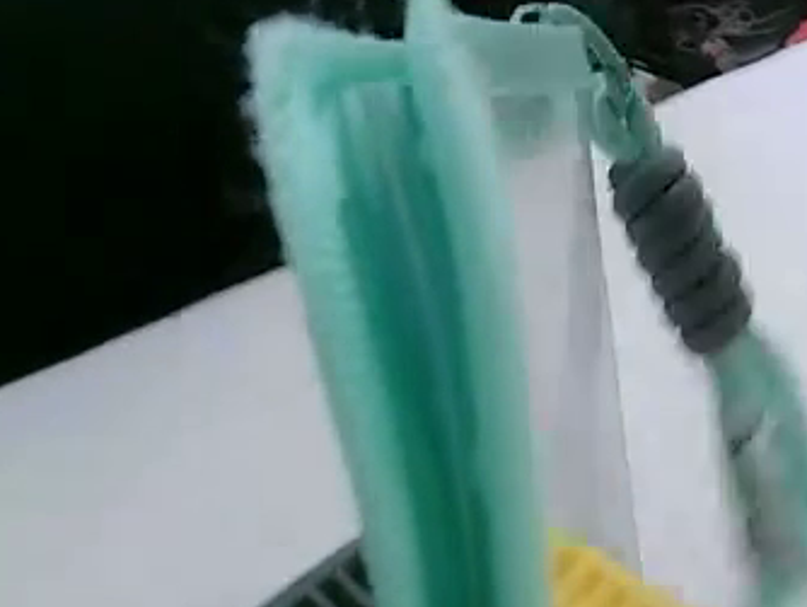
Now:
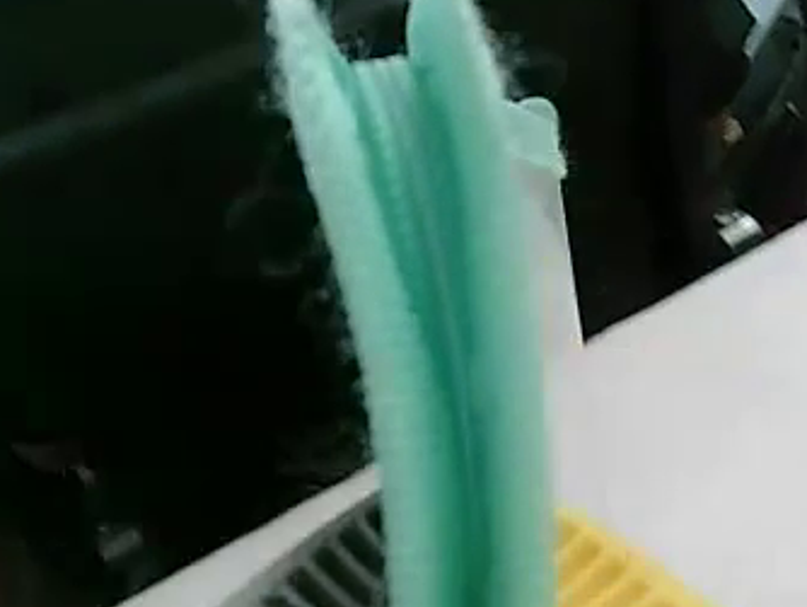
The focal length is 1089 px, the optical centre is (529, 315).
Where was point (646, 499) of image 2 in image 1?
hidden
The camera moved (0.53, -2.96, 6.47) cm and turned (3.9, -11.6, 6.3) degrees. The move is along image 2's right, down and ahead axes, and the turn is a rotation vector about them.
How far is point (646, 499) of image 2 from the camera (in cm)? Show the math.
Match in image 1: hidden, so can't triangulate
Estimated depth ≈ 41.0 cm
